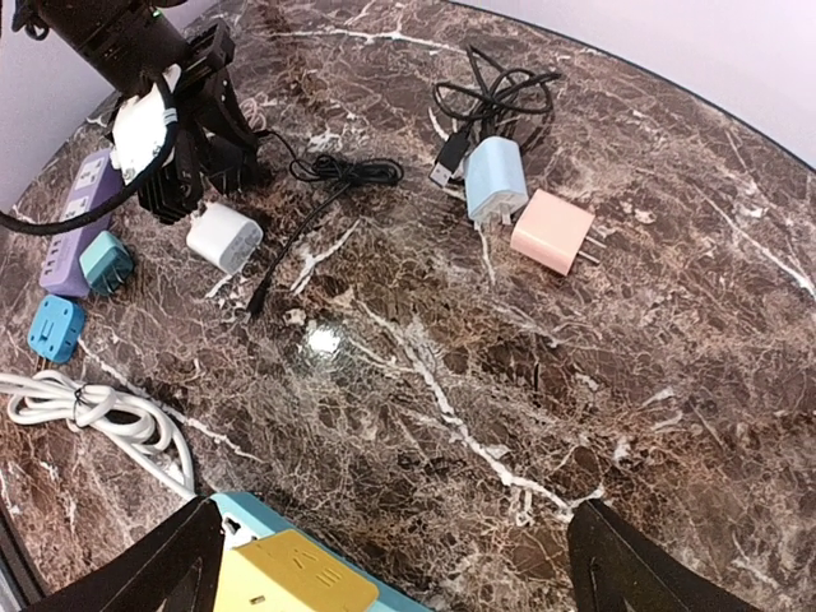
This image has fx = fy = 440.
Would you say the white charger located at x=225, y=236 is left or right of the gripper?
left
What about the plug located at x=494, y=171, within 400 millimetres of the jaw tips? Yes or no?
yes
Determine the axial distance between the fingertips and the white charger located at x=225, y=236. No need to be exact.
about 226 millimetres
